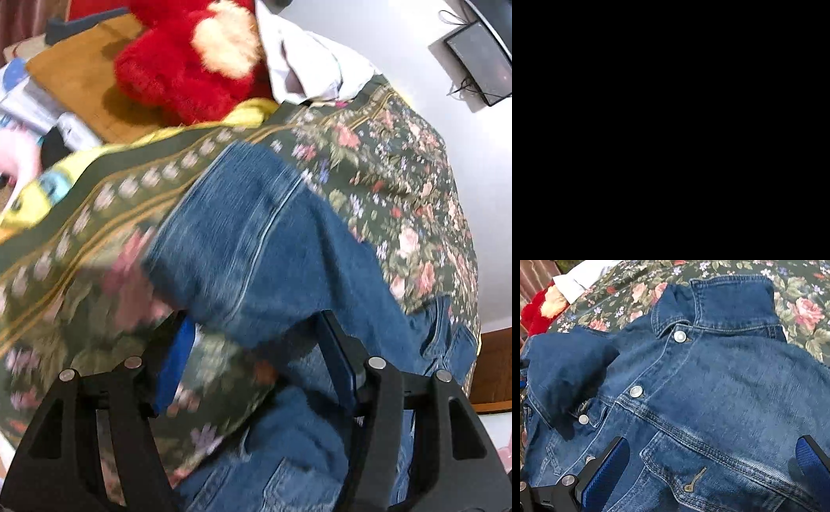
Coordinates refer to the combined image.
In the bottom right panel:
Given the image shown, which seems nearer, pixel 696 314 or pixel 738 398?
pixel 738 398

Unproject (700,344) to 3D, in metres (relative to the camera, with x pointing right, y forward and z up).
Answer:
(0.032, 0.248, 0.052)

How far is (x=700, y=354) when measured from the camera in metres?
0.239

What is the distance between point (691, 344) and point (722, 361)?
2.18 inches

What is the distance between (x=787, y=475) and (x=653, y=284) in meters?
0.394

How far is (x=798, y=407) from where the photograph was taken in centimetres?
15.3

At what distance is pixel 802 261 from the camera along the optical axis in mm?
265

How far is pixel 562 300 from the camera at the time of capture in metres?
0.531

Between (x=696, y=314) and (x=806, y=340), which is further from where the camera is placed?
(x=696, y=314)

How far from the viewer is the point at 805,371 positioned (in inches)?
6.46

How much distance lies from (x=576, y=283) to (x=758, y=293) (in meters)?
0.612

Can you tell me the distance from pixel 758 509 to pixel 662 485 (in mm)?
88

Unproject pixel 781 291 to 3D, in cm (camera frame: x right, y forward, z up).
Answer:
(15.4, 24.0, 14.3)

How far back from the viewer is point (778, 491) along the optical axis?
0.123 metres

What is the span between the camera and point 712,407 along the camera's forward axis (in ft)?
0.627

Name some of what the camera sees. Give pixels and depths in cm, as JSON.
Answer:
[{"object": "floral green bedspread", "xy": [823, 297], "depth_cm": 21.5}, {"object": "chest pocket", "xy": [710, 487], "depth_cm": 14.4}, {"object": "dark blue button-front denim jacket", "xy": [726, 394], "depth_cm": 19.3}]

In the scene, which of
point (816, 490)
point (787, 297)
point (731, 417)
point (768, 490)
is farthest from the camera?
point (787, 297)

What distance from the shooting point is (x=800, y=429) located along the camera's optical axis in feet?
0.470
